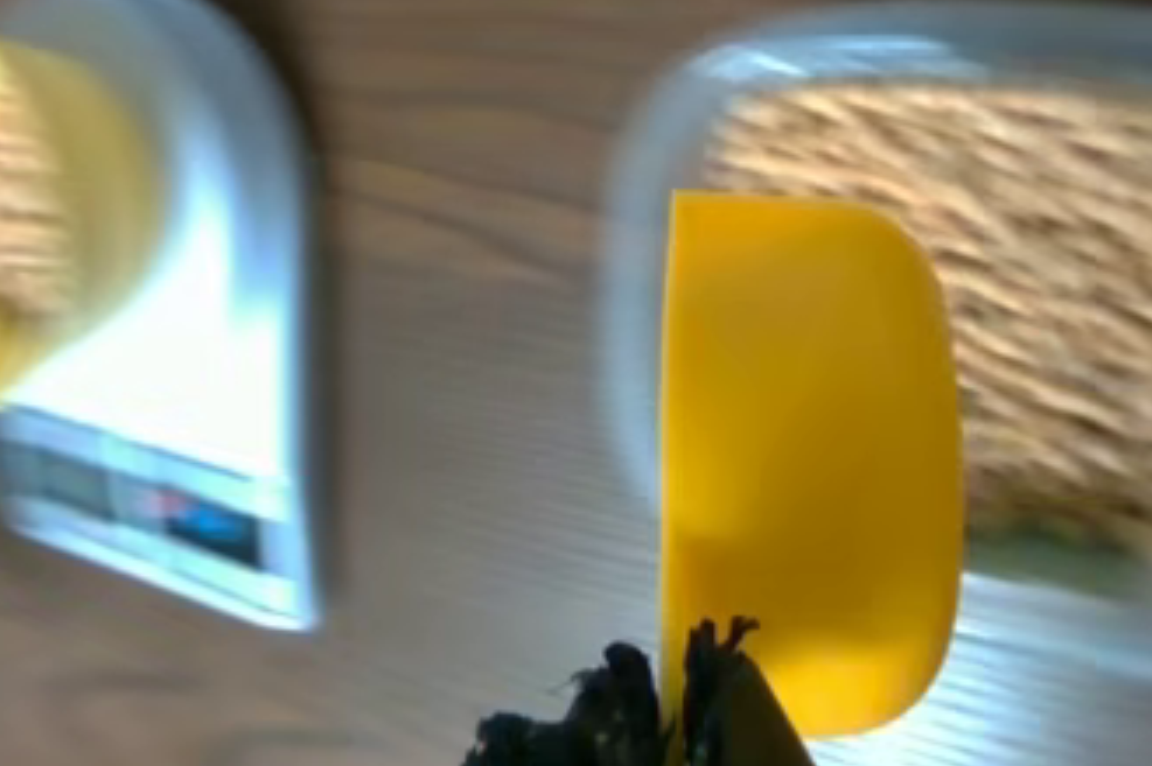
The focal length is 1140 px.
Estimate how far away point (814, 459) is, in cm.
11.4
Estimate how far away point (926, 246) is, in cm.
23.7
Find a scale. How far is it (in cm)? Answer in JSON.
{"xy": [145, 442], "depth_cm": 40.8}
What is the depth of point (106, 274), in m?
0.334
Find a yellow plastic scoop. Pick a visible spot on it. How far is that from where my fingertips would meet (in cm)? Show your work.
Where the fingertips would meet: at (634, 753), depth ≈ 9.5 cm
Yellow plastic scoop: at (814, 505), depth ≈ 11.3 cm
Ahead = object depth - fingertip depth = 11.3 - 9.5 = 1.8 cm
Right of the fingertips ≈ 1.8 cm
Down from the fingertips ≈ -1.8 cm
Straight-line distance = √(ahead² + right² + down²) = √(1.8² + 1.8² + (-1.8)²) = 3.1 cm
